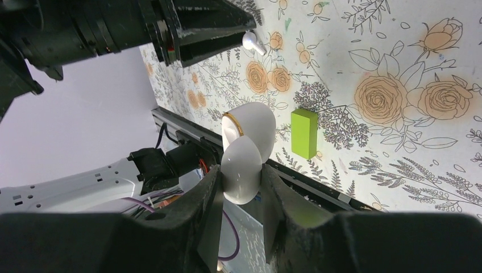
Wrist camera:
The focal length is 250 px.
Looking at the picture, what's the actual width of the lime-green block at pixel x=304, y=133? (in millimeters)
27 mm
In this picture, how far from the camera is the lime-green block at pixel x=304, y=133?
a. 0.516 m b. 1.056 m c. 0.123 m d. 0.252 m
d.
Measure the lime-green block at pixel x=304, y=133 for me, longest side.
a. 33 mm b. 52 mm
b.
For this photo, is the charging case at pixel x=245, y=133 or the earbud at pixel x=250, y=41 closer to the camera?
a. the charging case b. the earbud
a.
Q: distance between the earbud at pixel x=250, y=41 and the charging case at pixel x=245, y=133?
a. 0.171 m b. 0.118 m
a.
